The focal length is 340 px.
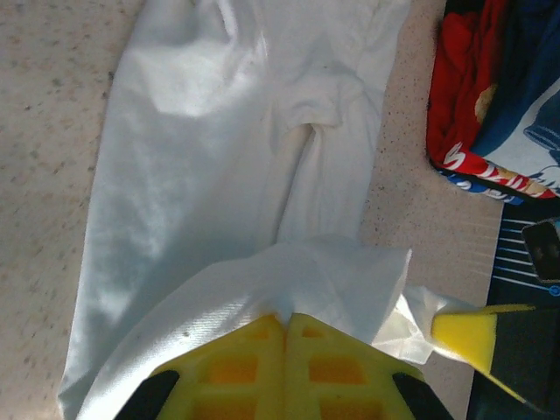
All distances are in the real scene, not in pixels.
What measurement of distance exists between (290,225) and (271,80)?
0.372 feet

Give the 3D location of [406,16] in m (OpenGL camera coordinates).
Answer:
(0.132, 0.202, -0.352)

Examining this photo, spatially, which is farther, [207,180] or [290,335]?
[207,180]

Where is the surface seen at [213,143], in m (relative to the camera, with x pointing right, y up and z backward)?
(-0.045, 0.044, -0.228)

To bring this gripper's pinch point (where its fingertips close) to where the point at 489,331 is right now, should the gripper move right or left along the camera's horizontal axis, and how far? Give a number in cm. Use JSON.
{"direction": "right", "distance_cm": 12.6}

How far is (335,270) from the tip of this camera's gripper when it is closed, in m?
0.06

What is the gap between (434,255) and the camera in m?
0.46

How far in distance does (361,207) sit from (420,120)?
0.467ft

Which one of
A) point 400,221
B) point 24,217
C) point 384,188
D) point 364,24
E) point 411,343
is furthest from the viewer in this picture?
point 400,221

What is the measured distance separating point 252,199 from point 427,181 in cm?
26.8

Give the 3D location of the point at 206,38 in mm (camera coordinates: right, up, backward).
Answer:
(-47, 109, -216)

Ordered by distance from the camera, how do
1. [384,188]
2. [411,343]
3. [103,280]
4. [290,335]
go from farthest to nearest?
[384,188], [411,343], [103,280], [290,335]

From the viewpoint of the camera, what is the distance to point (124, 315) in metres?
0.20

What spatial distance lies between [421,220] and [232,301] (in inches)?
14.24

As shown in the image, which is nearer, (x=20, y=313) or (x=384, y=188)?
(x=20, y=313)

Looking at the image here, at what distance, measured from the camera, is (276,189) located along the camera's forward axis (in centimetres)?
26.8

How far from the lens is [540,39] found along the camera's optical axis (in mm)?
332

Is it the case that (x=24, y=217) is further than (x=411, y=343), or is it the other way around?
(x=411, y=343)

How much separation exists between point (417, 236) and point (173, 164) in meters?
0.33

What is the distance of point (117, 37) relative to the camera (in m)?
0.18

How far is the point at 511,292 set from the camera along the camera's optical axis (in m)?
0.62

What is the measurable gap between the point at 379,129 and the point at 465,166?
0.430 feet

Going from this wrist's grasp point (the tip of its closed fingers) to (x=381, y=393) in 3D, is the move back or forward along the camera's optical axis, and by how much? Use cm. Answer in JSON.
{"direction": "back", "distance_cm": 3.6}

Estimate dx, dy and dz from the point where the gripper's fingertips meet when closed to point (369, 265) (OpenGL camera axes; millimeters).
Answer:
(40, 8, -65)

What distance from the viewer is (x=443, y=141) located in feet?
1.29

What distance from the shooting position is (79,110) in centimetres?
17.7

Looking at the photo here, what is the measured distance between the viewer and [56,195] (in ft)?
0.57
